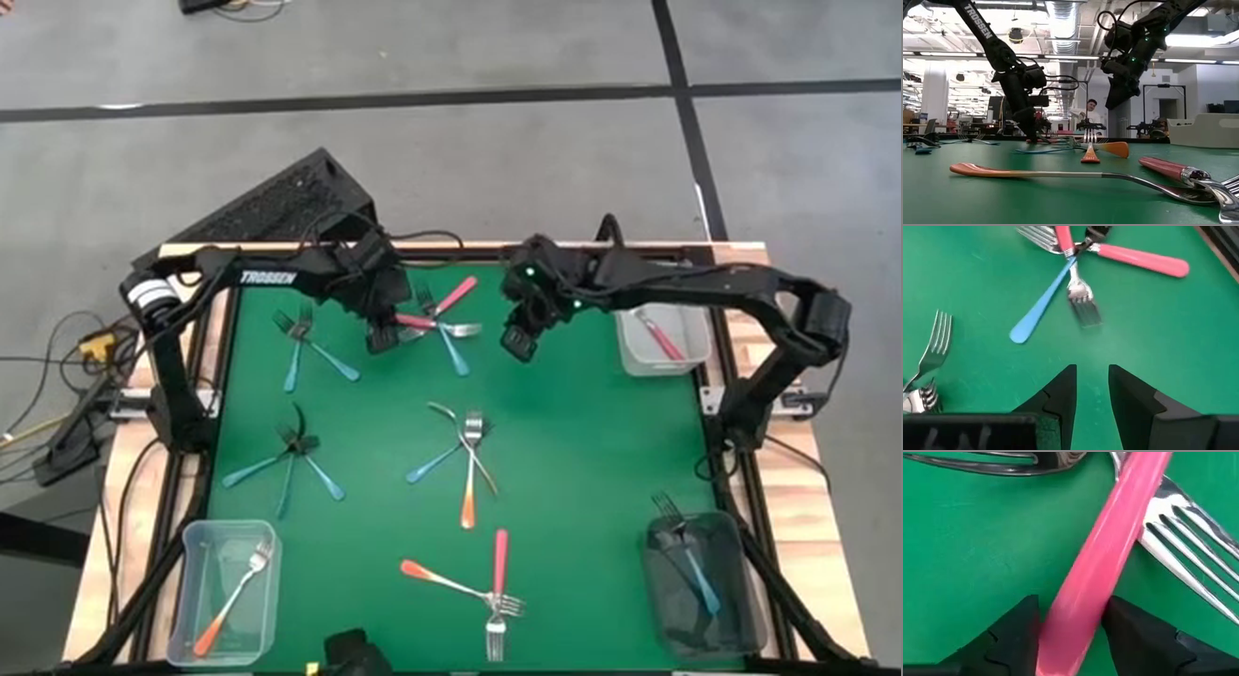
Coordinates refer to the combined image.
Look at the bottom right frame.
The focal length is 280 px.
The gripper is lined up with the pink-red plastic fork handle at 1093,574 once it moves 0.4 cm right and 2.0 cm up.
